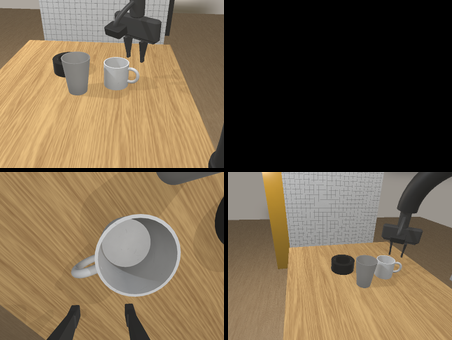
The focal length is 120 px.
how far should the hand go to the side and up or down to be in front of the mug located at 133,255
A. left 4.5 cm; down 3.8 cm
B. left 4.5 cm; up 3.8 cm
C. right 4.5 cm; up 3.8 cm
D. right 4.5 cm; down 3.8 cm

C

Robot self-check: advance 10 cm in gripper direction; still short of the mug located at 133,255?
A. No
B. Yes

A

